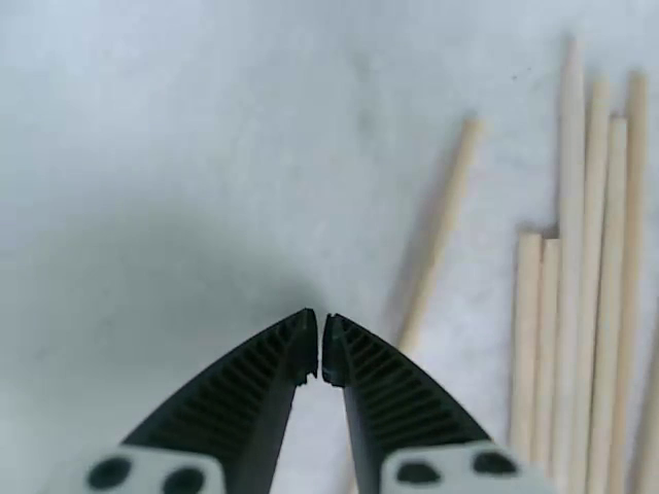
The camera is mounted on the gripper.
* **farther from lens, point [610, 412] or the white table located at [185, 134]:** point [610, 412]
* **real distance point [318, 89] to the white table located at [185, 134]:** 0.040 meters
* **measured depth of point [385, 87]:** 0.138 meters
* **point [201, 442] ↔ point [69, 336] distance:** 0.070 meters
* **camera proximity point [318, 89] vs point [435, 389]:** point [435, 389]
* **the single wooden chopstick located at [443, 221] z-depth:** 0.145 meters
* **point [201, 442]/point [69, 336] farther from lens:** point [69, 336]
